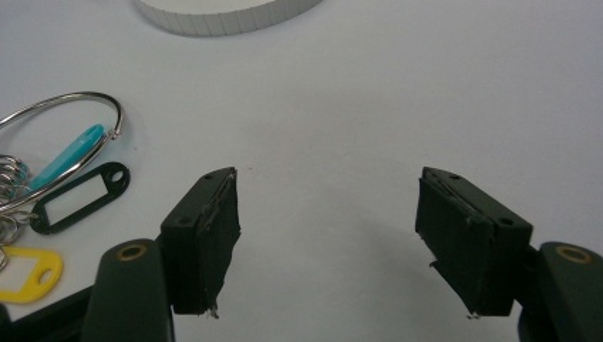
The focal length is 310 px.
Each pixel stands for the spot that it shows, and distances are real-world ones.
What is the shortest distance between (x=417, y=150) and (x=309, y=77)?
0.236 feet

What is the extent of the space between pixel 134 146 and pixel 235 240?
4.08 inches

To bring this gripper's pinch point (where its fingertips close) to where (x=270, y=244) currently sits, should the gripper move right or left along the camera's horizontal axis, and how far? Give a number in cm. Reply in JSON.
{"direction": "left", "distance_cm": 2.1}

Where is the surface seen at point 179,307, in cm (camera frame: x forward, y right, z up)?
(7.0, -2.8, -3.1)

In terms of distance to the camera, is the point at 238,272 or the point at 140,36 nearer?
the point at 238,272

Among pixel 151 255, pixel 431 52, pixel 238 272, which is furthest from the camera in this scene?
pixel 431 52

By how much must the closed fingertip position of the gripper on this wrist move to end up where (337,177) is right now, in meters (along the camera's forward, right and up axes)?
(0.030, 0.008, 0.003)

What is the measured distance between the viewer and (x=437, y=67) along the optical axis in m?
0.168

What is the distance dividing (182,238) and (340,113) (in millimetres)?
113

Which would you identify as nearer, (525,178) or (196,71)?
(525,178)

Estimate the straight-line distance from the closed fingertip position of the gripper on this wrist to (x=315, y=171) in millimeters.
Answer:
33

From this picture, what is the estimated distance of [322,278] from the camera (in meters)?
0.122

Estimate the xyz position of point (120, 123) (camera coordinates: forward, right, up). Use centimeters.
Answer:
(16.1, -9.5, 2.5)

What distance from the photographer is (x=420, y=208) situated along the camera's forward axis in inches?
3.64

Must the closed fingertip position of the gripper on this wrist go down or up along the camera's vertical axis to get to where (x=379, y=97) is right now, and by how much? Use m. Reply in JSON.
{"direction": "up", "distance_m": 0.045}

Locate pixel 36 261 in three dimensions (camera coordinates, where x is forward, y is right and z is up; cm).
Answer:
(13.6, -11.7, -4.0)

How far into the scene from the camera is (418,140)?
0.484 feet

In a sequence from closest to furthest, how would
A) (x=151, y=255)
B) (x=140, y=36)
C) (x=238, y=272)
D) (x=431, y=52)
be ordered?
(x=151, y=255) → (x=238, y=272) → (x=431, y=52) → (x=140, y=36)

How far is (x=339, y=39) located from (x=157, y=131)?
0.389 feet

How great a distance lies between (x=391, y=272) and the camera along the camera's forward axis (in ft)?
0.394

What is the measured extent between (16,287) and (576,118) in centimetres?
26.1

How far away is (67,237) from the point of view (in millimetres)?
142

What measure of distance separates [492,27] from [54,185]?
0.786 ft

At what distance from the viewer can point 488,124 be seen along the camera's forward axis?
5.82 inches

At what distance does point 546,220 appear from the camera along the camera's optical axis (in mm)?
124

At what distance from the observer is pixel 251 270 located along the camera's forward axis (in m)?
0.126

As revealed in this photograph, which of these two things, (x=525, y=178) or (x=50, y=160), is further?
(x=50, y=160)
